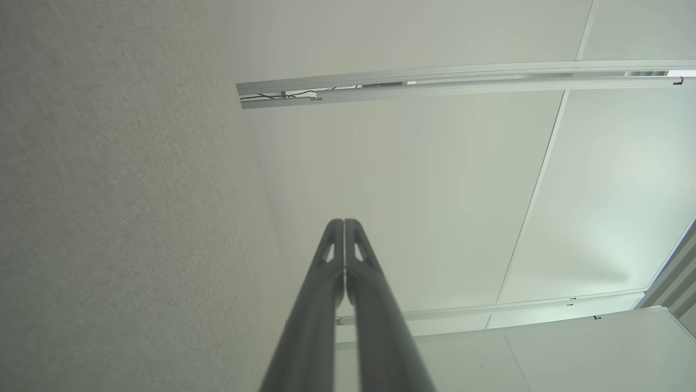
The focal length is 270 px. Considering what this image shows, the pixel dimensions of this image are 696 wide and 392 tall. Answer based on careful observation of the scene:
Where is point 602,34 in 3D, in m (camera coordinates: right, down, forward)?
(0.561, -0.382, 0.545)

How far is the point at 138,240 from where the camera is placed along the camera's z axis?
21.0 centimetres

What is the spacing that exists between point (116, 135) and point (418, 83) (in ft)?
1.905

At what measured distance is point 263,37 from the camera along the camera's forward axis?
0.539 m

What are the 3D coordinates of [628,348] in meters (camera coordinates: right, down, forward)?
(1.033, 0.524, 0.903)

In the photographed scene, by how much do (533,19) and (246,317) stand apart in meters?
0.798

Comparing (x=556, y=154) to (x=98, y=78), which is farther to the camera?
(x=556, y=154)

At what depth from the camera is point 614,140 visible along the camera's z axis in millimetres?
666

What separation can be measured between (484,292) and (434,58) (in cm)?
79.0

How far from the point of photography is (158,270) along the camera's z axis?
22.8 cm

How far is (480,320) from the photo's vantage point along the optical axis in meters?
1.018

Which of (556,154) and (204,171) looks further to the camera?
(556,154)

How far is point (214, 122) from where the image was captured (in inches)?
13.82

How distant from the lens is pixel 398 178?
702mm

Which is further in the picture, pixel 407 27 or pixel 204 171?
pixel 407 27

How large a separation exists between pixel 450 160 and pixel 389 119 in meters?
0.198

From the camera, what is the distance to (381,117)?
0.624 m

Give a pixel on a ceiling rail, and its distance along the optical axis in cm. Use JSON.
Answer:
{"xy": [435, 81], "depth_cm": 60.3}
